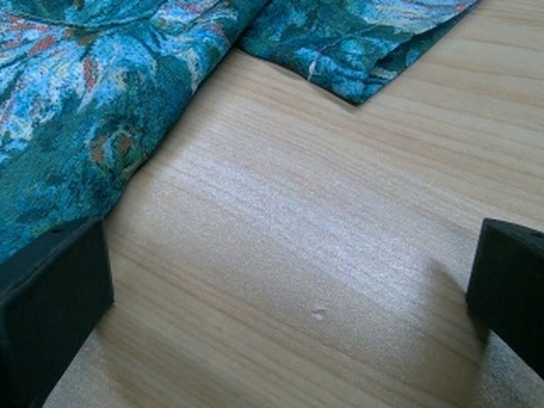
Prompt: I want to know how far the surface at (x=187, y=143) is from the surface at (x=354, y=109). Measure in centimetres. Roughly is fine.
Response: I'd say 6 cm.

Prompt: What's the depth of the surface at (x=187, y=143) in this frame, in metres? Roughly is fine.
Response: The surface at (x=187, y=143) sits about 0.12 m away.

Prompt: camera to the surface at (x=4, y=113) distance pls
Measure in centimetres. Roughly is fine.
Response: Roughly 11 cm.

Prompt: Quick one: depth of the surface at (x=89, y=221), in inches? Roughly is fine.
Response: Around 3 in.

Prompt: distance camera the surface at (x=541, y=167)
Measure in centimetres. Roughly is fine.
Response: 12 cm.

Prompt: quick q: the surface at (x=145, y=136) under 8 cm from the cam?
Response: no

